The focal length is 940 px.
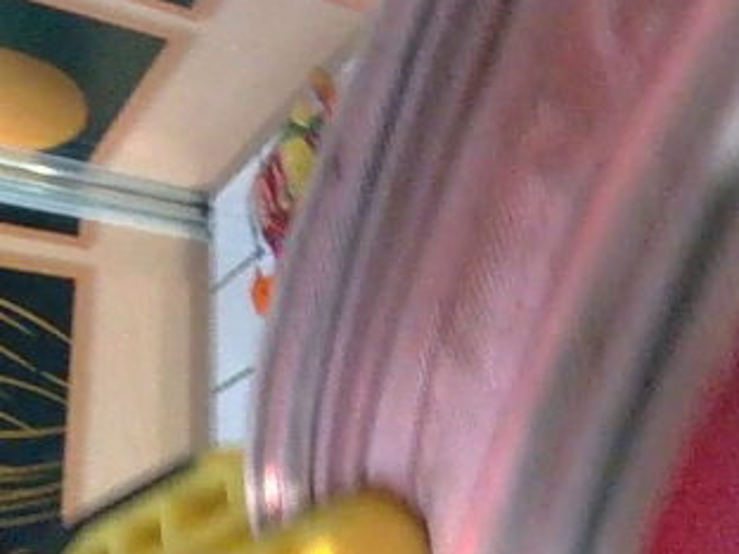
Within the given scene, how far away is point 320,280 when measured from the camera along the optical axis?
11.9 centimetres

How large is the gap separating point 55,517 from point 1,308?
0.20m

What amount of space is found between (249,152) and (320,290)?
2.517ft

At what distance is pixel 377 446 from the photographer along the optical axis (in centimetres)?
12.9

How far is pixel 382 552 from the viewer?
0.13 metres

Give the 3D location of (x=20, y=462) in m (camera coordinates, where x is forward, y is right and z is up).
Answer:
(0.811, -0.315, -0.168)

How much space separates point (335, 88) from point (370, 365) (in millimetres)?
605

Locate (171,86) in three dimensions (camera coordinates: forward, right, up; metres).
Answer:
(0.804, -0.172, 0.166)

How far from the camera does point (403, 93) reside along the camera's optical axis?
0.11m

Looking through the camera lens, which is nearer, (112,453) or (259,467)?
(259,467)

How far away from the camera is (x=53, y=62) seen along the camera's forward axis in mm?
765

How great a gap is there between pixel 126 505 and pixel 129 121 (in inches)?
28.92

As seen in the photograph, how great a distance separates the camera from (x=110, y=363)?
89.3 centimetres

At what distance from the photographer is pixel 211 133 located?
87.5 centimetres

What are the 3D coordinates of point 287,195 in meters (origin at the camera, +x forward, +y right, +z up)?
(0.705, -0.063, 0.061)

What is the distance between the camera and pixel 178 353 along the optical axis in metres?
0.94

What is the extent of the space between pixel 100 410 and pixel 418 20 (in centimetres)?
82.0

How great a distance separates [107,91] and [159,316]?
0.795 feet

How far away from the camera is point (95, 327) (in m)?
0.90
